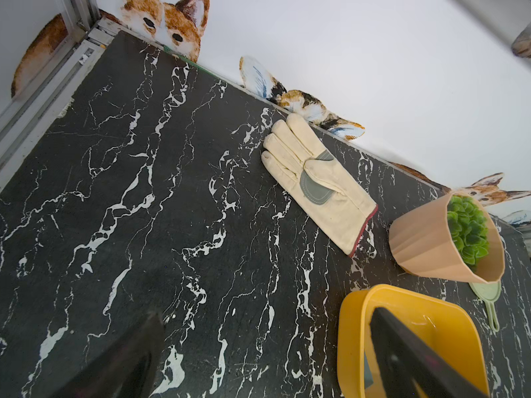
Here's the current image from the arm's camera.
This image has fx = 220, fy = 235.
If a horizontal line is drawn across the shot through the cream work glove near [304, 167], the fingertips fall below it.
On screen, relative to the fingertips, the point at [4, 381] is lower.
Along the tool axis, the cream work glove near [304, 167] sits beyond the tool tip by 31 centimeters.
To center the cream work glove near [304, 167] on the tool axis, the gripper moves 6 centimeters right and 5 centimeters down.
